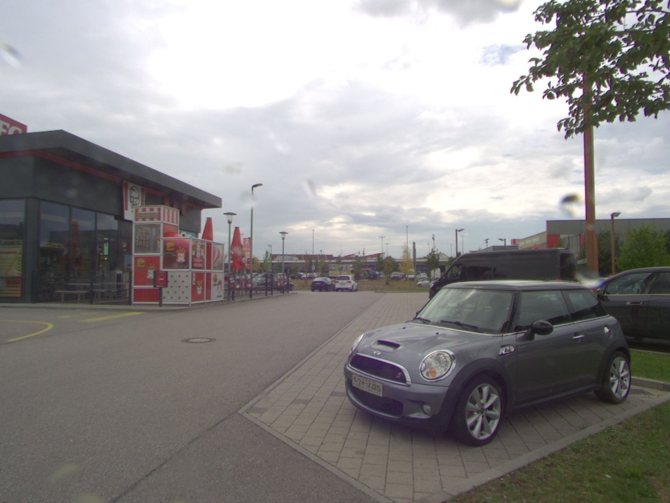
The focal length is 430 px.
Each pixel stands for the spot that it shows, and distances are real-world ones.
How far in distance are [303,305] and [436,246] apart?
108 ft

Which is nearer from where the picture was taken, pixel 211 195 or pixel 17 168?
pixel 17 168

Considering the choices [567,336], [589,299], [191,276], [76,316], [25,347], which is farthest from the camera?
[191,276]

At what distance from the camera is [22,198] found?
57.6ft

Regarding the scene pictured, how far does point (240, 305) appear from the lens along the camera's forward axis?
18.4m

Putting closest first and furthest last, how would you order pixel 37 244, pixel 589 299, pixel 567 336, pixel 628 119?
pixel 628 119 → pixel 567 336 → pixel 589 299 → pixel 37 244

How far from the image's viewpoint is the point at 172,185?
2466 cm

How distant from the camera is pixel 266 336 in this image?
10.2 m

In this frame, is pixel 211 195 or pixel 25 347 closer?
pixel 25 347

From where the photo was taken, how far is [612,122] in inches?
138

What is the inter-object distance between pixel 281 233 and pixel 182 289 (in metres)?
13.9

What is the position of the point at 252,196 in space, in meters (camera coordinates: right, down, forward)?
(-4.44, -2.82, 23.25)

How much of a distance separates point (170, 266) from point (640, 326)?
15.3 metres

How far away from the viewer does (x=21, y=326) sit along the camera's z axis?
1086 cm

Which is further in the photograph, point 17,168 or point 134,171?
point 134,171

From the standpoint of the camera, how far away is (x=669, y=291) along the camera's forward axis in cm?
844

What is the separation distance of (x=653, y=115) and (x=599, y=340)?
258cm

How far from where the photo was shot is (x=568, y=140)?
12.3 feet

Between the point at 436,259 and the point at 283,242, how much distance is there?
25223 millimetres

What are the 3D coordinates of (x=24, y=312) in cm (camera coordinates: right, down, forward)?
(-1021, 191, 1419)

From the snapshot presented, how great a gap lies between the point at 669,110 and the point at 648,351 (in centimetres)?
751

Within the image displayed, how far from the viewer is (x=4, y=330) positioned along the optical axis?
1015cm

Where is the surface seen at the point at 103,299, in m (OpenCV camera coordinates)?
(-10.37, 2.09, 19.34)
